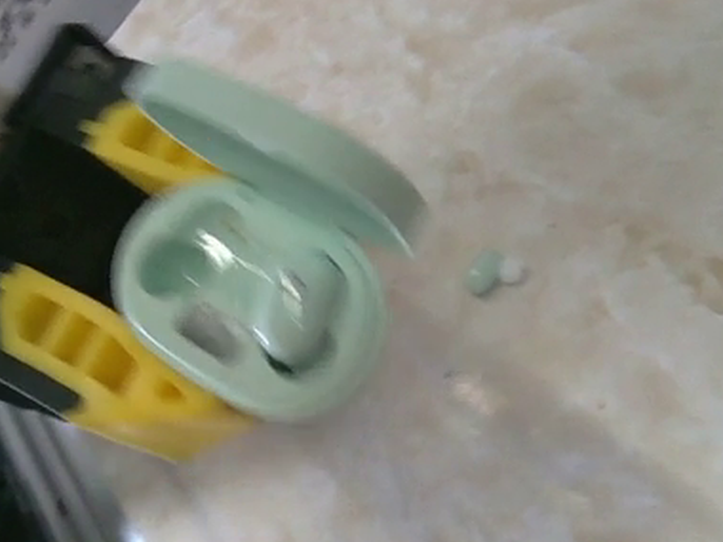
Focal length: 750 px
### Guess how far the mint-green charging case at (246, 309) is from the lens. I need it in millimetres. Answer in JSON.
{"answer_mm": 145}

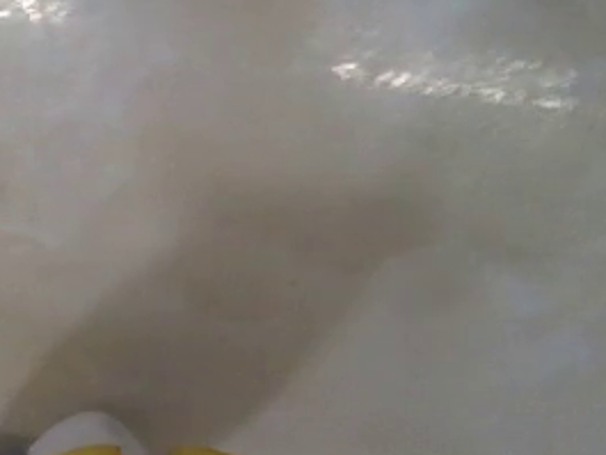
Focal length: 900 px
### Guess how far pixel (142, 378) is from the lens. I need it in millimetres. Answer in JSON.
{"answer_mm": 102}

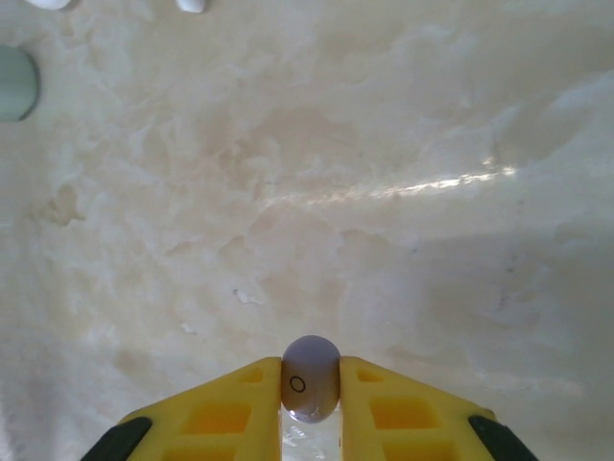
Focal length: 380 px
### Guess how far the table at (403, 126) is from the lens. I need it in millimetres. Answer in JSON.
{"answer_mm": 131}

